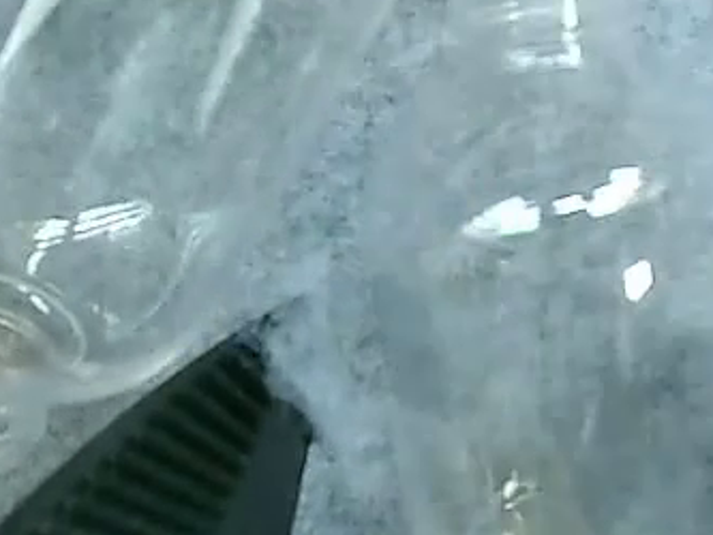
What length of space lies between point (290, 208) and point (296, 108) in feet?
0.046

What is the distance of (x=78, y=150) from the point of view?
126 millimetres

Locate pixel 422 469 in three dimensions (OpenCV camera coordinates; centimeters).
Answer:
(0.9, 2.7, 13.3)

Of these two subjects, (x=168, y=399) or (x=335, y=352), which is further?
(x=335, y=352)

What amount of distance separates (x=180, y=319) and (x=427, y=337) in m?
0.036

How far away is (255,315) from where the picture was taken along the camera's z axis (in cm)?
13.5

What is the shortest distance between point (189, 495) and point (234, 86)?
0.051 m

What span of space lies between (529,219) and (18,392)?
0.253 ft

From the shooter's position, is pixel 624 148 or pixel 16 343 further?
pixel 16 343

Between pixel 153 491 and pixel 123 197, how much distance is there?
0.045 m

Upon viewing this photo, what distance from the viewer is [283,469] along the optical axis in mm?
115

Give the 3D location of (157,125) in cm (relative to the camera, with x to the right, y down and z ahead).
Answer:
(-2.6, -1.8, 12.4)

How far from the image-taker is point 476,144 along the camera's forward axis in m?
0.116

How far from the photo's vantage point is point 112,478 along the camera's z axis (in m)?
0.098

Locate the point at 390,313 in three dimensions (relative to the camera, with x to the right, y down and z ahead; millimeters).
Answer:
(4, 6, 125)

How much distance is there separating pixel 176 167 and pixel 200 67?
0.046 feet

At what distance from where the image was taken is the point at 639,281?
115 millimetres

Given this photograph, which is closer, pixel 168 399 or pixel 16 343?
pixel 168 399

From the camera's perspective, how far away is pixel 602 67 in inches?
4.55

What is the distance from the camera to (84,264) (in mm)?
133

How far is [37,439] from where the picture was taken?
0.146 meters
